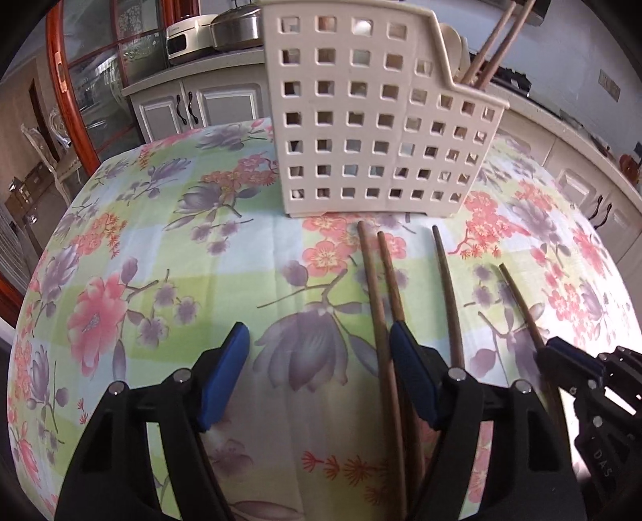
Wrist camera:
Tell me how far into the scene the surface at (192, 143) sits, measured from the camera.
That's 10.7 inches.

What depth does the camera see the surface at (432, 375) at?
Its depth is about 2.9 inches.

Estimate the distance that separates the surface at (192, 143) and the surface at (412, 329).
They're about 13.1 inches apart.

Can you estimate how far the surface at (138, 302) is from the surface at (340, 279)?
About 5.5 inches apart.

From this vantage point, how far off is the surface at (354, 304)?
About 5.5 inches.

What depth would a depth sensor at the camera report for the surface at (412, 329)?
The camera is 5.1 inches from the surface at (412, 329).

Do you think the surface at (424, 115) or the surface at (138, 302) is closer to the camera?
It's the surface at (424, 115).

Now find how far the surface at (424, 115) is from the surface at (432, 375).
I'd say 5.2 inches.

